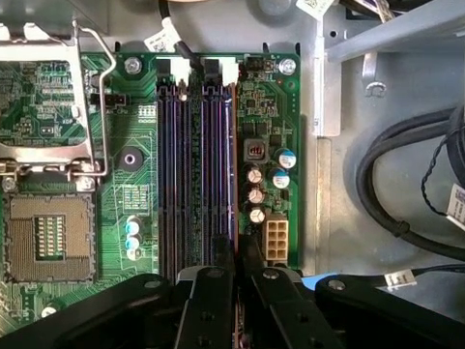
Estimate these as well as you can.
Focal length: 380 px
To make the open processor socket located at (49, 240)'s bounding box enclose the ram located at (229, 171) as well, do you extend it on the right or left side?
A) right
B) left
A
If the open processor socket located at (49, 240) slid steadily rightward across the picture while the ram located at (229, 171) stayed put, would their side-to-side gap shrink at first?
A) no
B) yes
B
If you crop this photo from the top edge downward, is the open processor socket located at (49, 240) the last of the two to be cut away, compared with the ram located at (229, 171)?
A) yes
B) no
A
